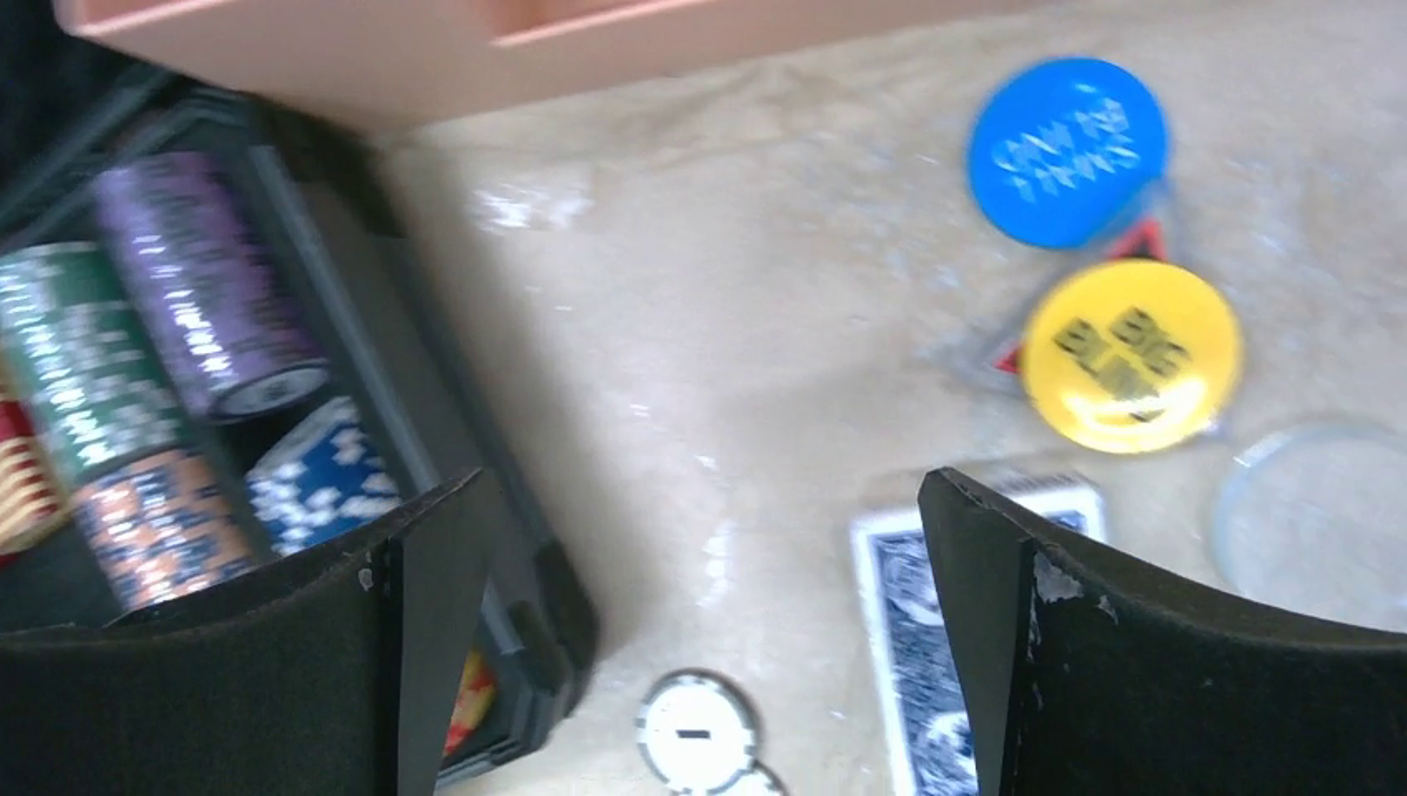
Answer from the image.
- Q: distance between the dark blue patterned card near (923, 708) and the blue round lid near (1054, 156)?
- 157 millimetres.
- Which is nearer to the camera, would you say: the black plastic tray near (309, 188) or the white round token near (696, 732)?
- The black plastic tray.
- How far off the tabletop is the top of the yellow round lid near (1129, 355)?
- 19 millimetres.
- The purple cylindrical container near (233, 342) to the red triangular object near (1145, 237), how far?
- 239 millimetres.
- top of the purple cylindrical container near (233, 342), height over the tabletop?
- 68 millimetres.
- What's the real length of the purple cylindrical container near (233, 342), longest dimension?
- 73 millimetres.
